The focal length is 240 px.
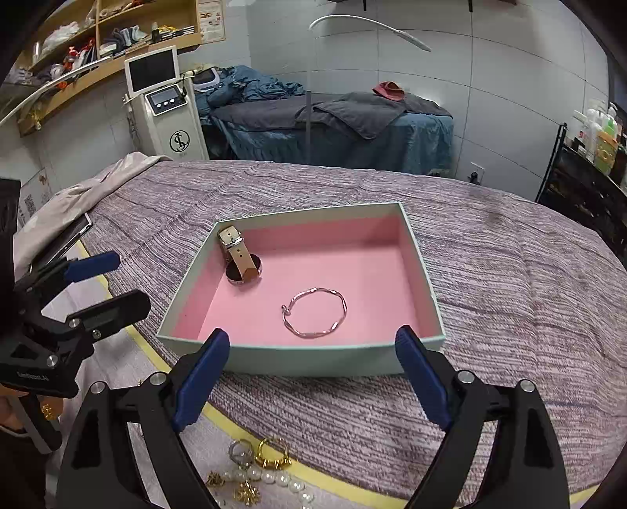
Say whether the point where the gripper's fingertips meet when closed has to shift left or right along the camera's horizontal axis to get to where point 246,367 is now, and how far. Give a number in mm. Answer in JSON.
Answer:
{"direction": "left", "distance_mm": 50}

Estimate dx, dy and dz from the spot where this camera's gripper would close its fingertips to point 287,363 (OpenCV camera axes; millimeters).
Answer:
(-18, 28, 16)

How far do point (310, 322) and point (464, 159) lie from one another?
4.291 ft

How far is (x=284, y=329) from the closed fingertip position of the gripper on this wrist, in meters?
0.076

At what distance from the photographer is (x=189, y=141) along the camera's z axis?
1.191 m

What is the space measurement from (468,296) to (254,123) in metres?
1.318

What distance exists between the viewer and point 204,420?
0.464 feet

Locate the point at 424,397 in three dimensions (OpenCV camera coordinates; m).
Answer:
(0.043, 0.051, 0.075)

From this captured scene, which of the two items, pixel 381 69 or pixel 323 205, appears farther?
pixel 381 69

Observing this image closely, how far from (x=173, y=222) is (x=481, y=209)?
0.459 meters

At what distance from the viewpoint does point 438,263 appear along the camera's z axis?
220 mm

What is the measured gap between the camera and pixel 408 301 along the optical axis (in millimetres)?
194

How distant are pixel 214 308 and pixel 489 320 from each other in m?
0.258

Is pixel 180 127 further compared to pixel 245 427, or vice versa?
pixel 180 127

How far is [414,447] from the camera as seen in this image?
110mm

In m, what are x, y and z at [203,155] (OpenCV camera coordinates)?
(-0.701, -0.696, 1.315)

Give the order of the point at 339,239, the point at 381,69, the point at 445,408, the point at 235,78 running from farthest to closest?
the point at 235,78 → the point at 381,69 → the point at 339,239 → the point at 445,408

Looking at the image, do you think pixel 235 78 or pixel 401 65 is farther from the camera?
pixel 235 78

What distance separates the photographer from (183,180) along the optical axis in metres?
0.461

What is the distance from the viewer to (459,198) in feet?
0.965

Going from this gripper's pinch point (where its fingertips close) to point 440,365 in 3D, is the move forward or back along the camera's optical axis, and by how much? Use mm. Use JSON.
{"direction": "back", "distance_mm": 52}

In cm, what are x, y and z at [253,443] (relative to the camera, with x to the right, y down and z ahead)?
(-4.1, 12.4, 12.8)

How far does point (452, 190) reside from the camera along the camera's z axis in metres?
0.313

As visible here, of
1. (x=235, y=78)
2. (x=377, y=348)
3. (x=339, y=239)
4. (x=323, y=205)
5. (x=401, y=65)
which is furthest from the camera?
(x=235, y=78)

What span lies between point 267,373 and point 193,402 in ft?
0.335

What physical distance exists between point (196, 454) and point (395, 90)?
3.311ft

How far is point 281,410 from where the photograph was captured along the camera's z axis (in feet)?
0.478
